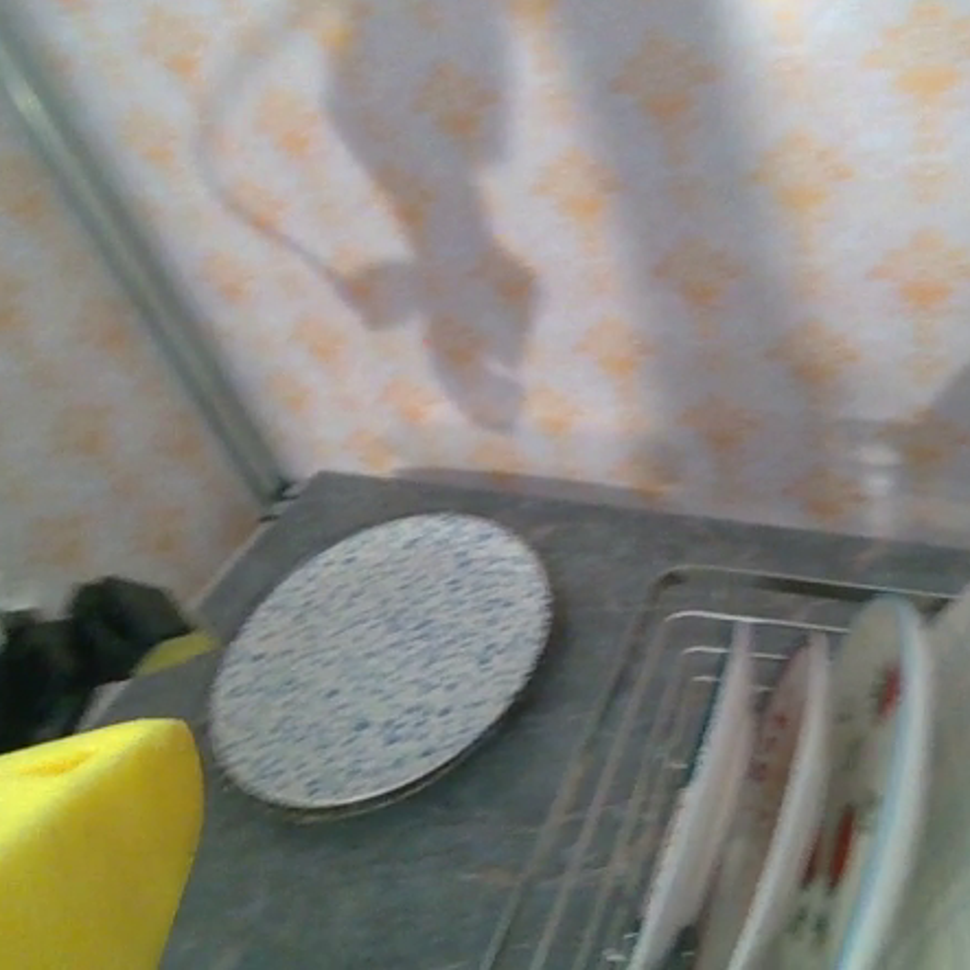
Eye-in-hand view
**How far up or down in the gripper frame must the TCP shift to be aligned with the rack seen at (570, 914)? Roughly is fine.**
down 0.38 metres

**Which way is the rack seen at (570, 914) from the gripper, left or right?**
left

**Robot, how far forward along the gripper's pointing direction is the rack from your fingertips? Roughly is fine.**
0.24 metres

